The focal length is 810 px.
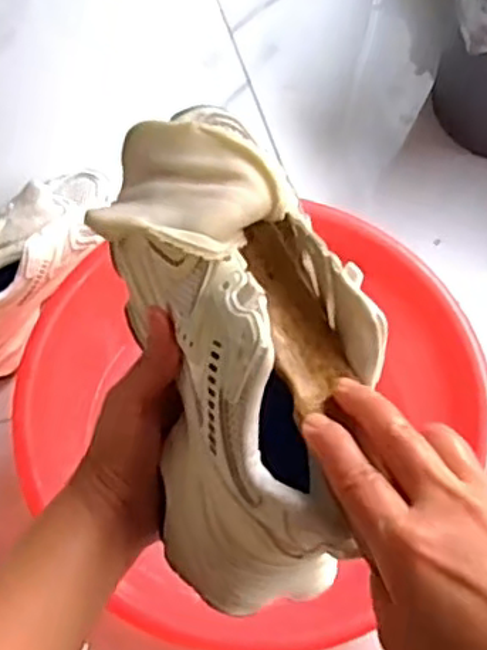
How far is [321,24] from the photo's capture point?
3.561 ft

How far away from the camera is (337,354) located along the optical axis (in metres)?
0.402

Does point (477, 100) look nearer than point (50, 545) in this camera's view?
No

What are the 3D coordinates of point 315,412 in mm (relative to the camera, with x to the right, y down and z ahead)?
(33, 40, 373)

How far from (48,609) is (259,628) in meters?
0.409

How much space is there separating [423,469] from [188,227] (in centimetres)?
16.0

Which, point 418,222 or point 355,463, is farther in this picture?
point 418,222

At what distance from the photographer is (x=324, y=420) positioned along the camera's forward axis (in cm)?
36.3

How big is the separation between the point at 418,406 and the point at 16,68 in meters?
0.706

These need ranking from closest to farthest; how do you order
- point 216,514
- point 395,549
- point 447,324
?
point 395,549
point 216,514
point 447,324

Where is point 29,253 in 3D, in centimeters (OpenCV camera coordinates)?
(-21.1, -7.0, 80.3)

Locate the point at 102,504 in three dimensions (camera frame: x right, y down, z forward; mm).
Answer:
(-73, 93, 418)

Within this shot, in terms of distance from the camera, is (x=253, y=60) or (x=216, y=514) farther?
(x=253, y=60)

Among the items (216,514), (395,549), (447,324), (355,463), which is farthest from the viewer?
(447,324)

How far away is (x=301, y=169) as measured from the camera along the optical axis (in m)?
0.978

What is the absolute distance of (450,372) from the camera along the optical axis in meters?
0.735

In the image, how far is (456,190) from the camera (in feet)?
3.379

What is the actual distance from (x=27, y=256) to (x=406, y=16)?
0.617 meters

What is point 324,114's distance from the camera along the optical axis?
1024 millimetres

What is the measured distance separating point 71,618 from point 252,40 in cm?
86.1

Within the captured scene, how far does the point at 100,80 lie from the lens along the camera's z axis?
1.077 metres

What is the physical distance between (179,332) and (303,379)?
0.069m

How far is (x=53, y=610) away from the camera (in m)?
0.383
